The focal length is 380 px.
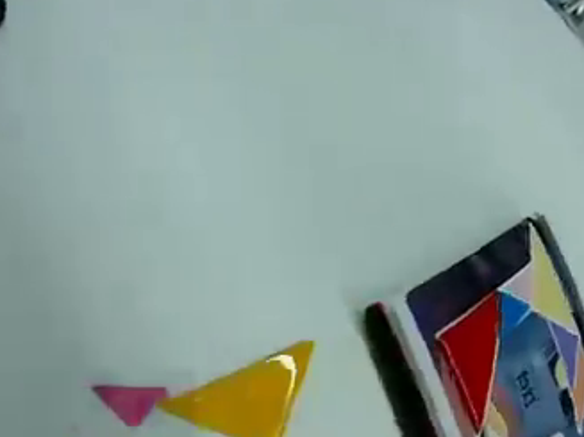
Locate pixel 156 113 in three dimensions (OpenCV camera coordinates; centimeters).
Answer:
(-7.9, -6.7, 21.6)

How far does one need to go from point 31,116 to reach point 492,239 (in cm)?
31.8

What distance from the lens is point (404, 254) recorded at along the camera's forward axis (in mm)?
215

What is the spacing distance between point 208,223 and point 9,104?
16.8cm

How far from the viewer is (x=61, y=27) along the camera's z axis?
23.8 centimetres

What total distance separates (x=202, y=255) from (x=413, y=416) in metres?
0.143

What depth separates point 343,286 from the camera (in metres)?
0.197

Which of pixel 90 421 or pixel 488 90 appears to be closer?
pixel 90 421

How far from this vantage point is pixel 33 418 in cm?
13.1

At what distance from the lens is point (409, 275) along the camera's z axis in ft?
0.690

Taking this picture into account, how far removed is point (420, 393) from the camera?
7.17 inches

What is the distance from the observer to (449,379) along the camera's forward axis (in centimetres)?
17.0

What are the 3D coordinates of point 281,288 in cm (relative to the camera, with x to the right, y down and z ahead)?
(-0.5, 3.5, 18.9)

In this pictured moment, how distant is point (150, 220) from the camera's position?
0.187 m

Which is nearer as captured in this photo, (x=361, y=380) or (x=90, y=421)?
(x=90, y=421)

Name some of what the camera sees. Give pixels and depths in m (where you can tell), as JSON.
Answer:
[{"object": "tray", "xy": [409, 391]}, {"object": "yellow triangle", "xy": [245, 396], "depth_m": 0.162}, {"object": "pink triangle", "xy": [129, 402], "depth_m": 0.148}]

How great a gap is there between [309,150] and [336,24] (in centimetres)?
14.7

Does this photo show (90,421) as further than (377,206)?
No
